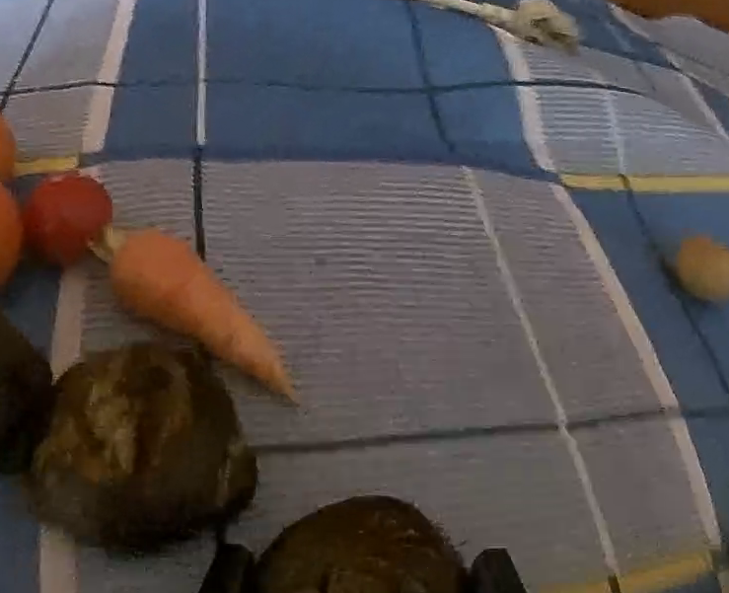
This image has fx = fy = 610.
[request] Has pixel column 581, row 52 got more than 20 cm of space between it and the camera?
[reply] Yep.
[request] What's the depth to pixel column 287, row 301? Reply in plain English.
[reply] Approximately 16.7 cm.
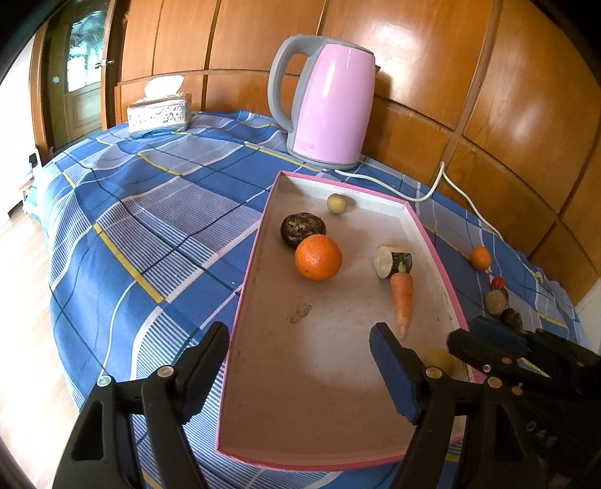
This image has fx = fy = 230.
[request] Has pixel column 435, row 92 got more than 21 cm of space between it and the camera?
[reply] Yep.
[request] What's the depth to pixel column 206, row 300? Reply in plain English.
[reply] Approximately 17.0 cm.
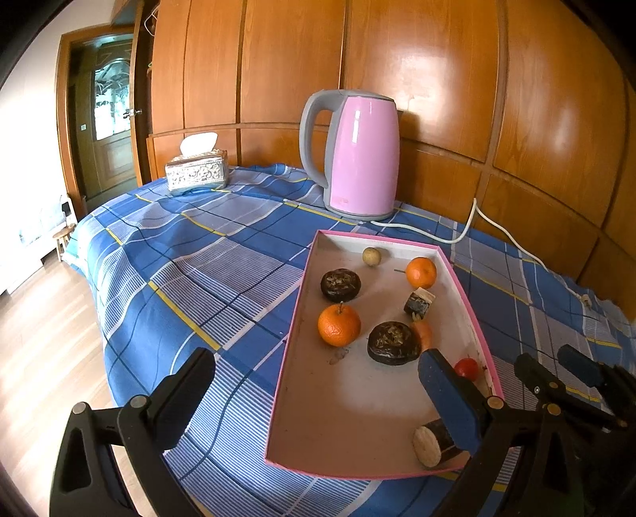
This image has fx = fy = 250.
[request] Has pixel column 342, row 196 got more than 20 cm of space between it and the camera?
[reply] Yep.
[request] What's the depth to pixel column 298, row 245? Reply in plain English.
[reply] Approximately 37.5 cm.
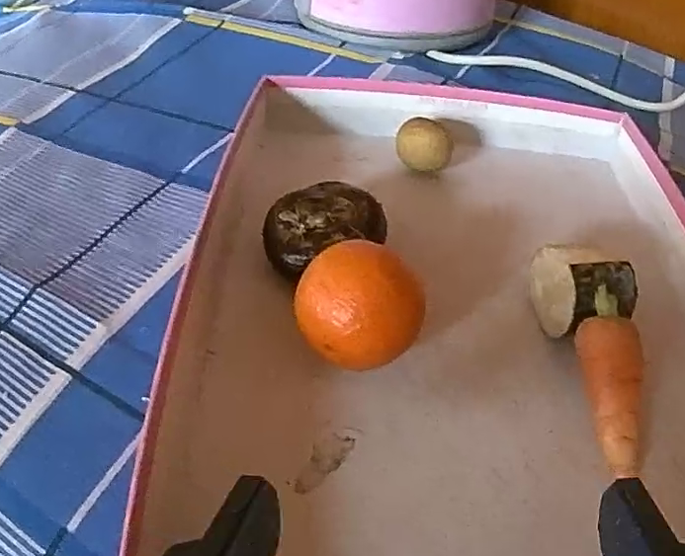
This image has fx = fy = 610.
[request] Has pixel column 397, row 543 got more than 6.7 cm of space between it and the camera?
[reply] Yep.
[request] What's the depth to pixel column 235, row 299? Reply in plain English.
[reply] Approximately 21.4 cm.
